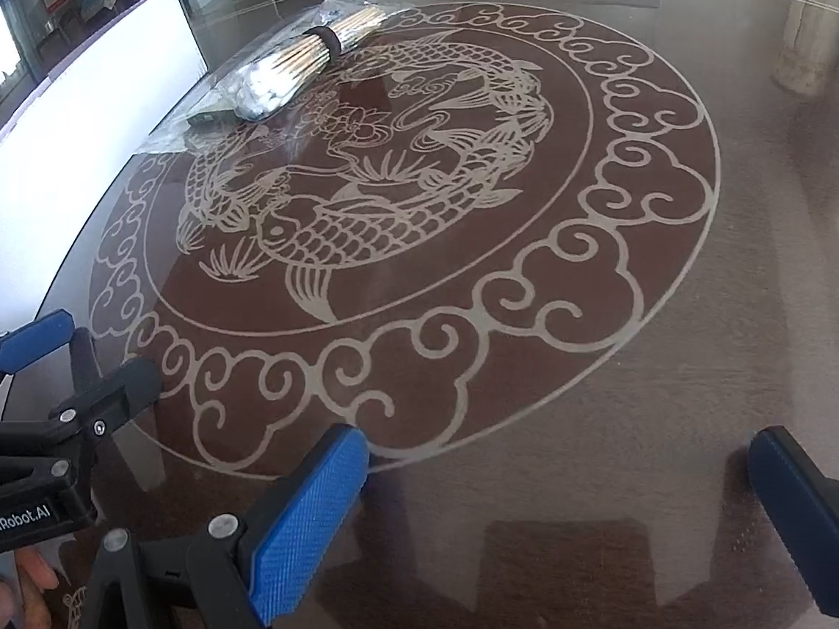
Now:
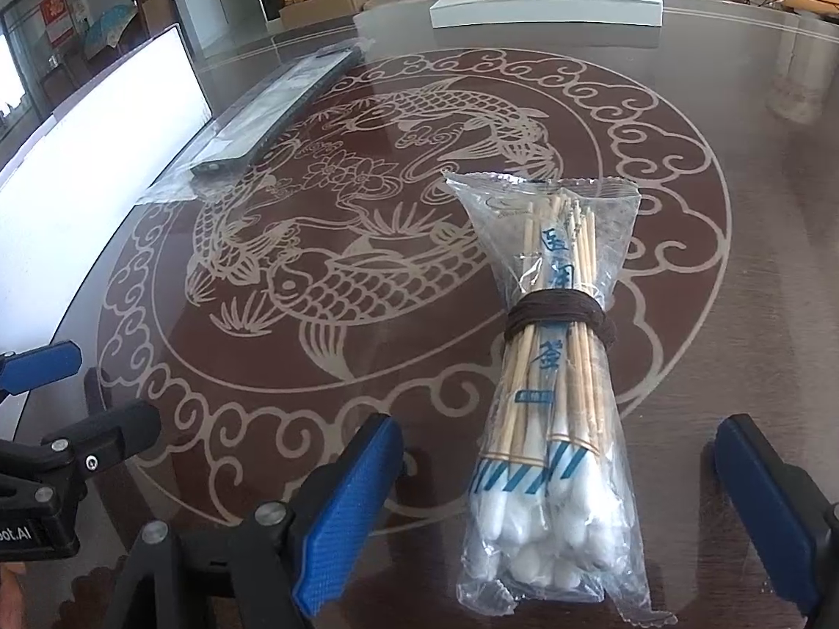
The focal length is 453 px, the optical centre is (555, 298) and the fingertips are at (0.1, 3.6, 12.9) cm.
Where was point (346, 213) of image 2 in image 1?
[336, 160]
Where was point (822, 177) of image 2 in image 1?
[824, 150]
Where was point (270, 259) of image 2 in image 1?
[260, 206]
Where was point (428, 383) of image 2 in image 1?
[409, 325]
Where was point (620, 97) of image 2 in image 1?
[616, 53]
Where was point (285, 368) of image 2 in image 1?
[270, 313]
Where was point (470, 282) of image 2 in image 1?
[455, 227]
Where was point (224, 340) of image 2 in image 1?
[213, 286]
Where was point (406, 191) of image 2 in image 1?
[396, 139]
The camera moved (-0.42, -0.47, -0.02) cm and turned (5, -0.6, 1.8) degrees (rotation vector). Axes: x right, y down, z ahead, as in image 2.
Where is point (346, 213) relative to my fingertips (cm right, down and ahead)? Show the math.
Match in image 1: (336, 160)
Lens distortion: too large to triangulate
Depth by eye ~ 19.0 cm
Right of the camera ~ -9.6 cm
Down from the camera ~ -3.9 cm
Offset = (right, down, depth) - fingertips = (-9.6, -3.9, 19.0) - (0.1, 3.6, 12.9) = (-9.7, -7.5, 6.1) cm
Is that point where the fingertips would close? no
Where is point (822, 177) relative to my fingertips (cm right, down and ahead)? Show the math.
Match in image 1: (824, 150)
Lens distortion: too large to triangulate
Depth by eye ~ 19.3 cm
Right of the camera ~ 13.4 cm
Down from the camera ~ -6.1 cm
Offset = (right, down, depth) - fingertips = (13.4, -6.1, 19.3) - (0.1, 3.6, 12.9) = (13.3, -9.7, 6.4) cm
Is that point where the fingertips would close? no
